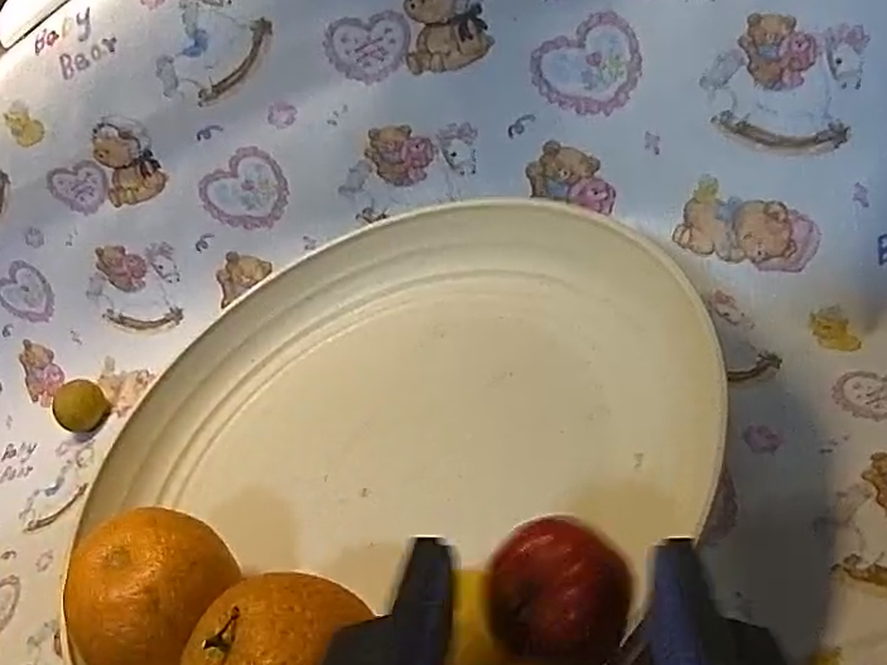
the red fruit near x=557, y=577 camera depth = 115 mm.
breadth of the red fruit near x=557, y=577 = 23 mm.
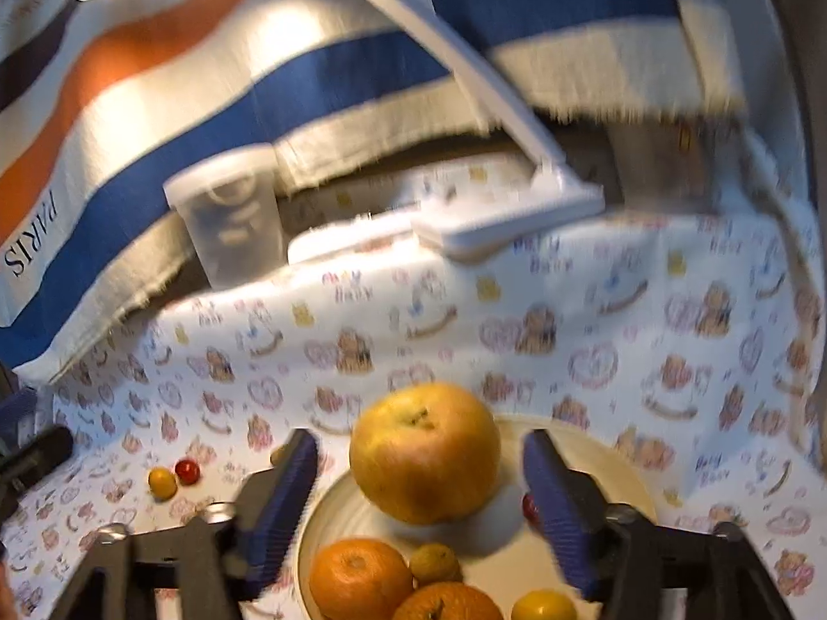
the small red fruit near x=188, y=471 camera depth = 295 mm.
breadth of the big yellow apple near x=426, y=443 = 81 mm.
